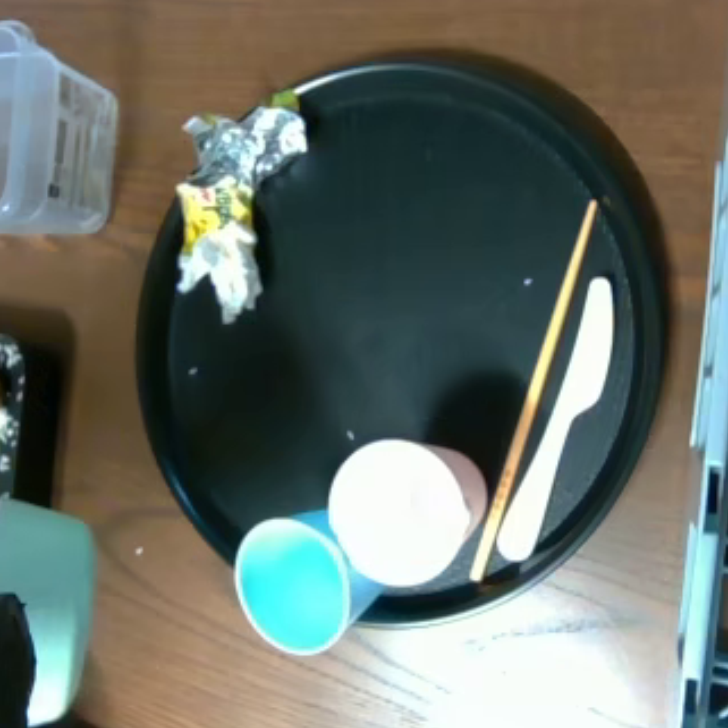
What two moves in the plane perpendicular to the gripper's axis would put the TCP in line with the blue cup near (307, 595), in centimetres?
It's 5.8 cm left and 21.6 cm down.
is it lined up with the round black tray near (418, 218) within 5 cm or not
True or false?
true
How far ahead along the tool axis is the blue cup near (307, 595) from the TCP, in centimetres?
That'd be 26.4 cm.
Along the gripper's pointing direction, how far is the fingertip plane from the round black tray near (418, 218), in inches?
16.0 in ahead.
